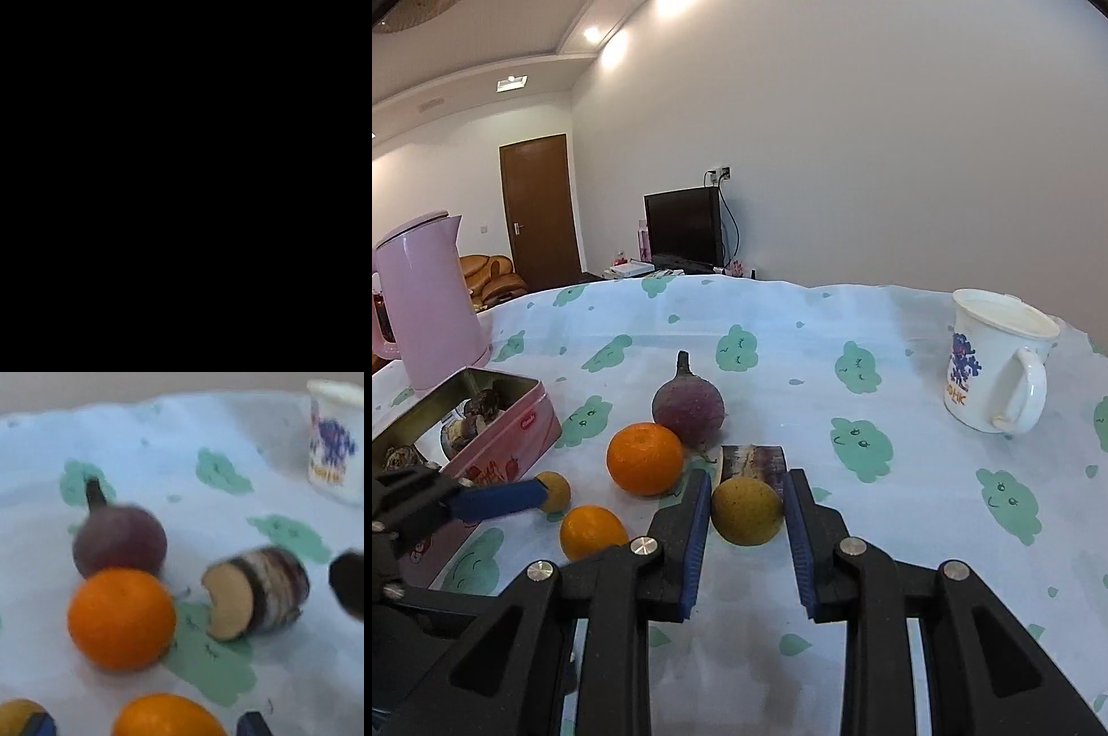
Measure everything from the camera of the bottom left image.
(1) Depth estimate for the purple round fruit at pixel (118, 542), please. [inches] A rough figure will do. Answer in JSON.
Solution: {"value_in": 7}
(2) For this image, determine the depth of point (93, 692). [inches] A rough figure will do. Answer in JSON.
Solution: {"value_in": 6}
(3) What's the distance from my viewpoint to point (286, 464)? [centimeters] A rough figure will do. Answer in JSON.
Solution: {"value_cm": 37}
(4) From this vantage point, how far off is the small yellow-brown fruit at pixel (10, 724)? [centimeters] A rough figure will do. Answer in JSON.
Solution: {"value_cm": 11}
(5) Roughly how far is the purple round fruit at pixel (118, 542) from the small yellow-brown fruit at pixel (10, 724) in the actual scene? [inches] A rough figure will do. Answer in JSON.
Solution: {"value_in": 4}
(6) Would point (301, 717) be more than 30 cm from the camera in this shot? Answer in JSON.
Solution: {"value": false}
